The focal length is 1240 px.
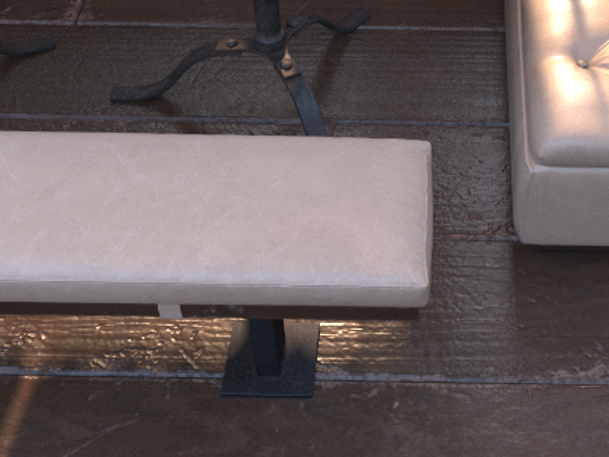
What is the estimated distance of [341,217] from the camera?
1.82m

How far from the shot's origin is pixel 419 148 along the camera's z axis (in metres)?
1.94

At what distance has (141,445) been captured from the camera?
6.76ft

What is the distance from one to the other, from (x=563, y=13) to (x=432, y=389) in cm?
74

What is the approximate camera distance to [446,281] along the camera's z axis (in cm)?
224

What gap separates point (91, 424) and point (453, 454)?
0.59 m

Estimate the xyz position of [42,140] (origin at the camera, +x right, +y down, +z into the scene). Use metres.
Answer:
(-0.41, -0.14, 1.98)

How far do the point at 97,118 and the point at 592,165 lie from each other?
42.6 inches

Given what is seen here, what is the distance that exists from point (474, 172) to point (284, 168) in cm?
65

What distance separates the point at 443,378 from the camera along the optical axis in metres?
2.10

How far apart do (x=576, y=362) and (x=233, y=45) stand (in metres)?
0.95

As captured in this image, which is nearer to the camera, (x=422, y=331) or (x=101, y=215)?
(x=101, y=215)

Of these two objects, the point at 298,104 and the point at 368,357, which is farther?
the point at 298,104

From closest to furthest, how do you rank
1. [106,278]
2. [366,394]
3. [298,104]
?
[106,278], [366,394], [298,104]

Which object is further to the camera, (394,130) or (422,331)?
(394,130)

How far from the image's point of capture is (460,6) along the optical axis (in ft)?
9.23

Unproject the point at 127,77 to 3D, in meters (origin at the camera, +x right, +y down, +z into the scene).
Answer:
(-0.38, -0.33, 2.71)

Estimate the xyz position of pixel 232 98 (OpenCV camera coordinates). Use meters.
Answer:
(-0.15, -0.28, 2.64)

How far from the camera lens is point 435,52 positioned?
2701 millimetres

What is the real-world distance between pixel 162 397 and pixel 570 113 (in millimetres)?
826

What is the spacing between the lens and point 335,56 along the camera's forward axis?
2713 millimetres

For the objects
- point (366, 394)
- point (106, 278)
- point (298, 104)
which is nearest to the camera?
point (106, 278)

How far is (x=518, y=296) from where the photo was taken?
2.21 meters
